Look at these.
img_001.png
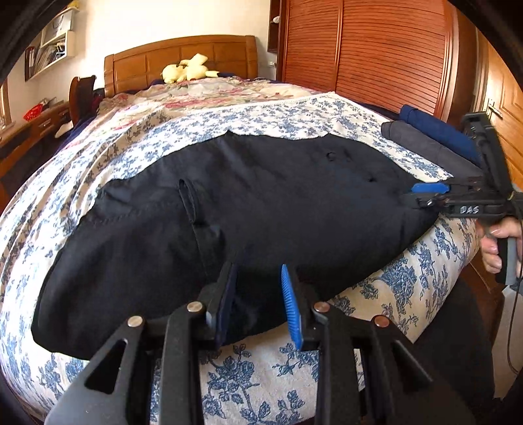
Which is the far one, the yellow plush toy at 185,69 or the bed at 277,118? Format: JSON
{"estimate": "yellow plush toy"}
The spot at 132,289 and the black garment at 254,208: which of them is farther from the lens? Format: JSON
{"estimate": "black garment at 254,208"}
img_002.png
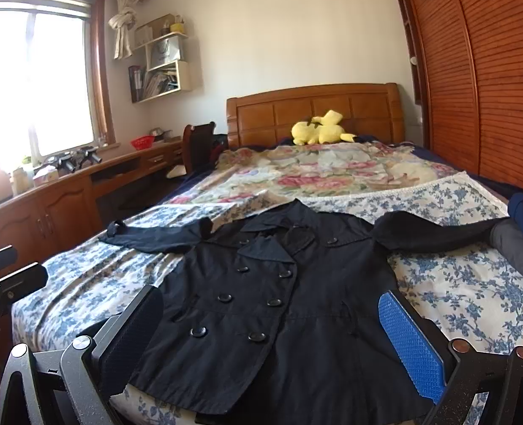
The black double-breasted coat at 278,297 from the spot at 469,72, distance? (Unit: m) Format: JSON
{"estimate_m": 1.302}
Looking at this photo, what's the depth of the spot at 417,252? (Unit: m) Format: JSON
{"estimate_m": 0.485}
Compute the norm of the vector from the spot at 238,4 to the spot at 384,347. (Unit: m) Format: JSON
{"estimate_m": 2.609}
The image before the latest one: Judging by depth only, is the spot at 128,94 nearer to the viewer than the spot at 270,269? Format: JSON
{"estimate": false}
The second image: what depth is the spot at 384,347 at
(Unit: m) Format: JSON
{"estimate_m": 0.270}
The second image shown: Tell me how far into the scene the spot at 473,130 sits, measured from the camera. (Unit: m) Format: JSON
{"estimate_m": 0.895}
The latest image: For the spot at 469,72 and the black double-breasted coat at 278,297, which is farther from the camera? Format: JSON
{"estimate": "spot at 469,72"}
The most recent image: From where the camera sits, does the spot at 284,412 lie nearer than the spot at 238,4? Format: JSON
{"estimate": true}
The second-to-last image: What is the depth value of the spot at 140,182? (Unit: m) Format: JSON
{"estimate_m": 0.238}
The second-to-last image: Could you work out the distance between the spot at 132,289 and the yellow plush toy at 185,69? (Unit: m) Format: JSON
{"estimate_m": 1.806}
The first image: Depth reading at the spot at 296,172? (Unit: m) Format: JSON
{"estimate_m": 0.234}
